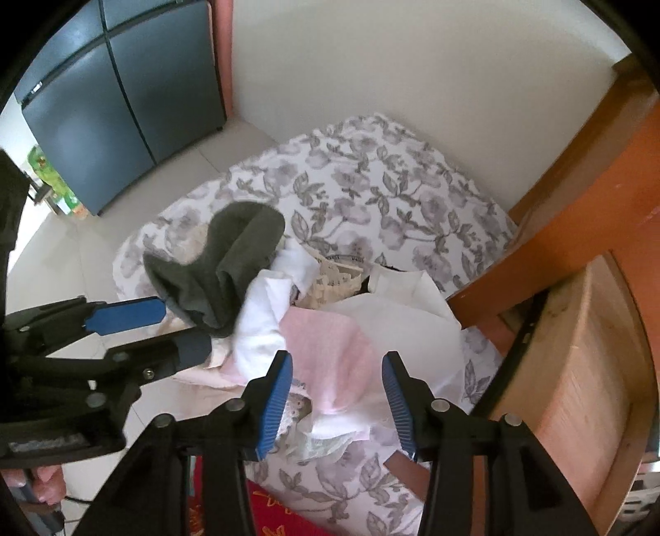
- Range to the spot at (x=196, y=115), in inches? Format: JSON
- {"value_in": 33.2}
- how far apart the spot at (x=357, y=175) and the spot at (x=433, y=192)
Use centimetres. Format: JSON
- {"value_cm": 15.3}
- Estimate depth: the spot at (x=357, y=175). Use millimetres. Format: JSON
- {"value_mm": 443}
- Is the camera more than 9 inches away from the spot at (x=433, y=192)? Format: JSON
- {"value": true}
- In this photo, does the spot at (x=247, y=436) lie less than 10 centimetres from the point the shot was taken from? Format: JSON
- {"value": true}
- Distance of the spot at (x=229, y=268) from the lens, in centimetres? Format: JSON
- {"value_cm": 17.3}
